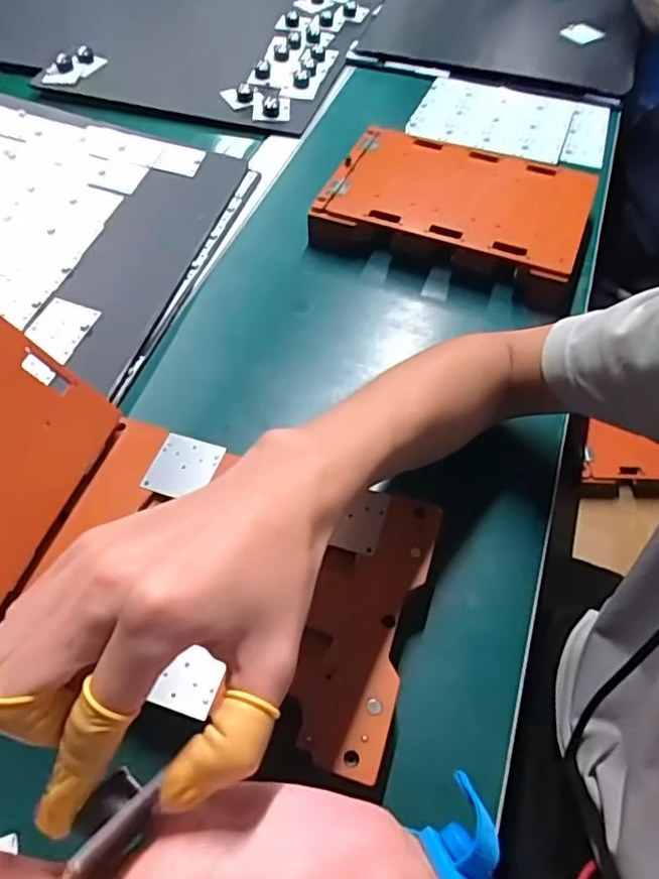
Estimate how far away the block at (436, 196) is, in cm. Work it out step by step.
Edge pixels: (329, 178), (584, 234)
Actual size: about 26.7 cm
Apparent size = sqrt((584 - 329)^2 + (234 - 178)^2) = 261 px
Focal length: about 610 px
Depth = focal length * actual size / apparent size = 610 * 26.7 / 261 = 62.4 cm
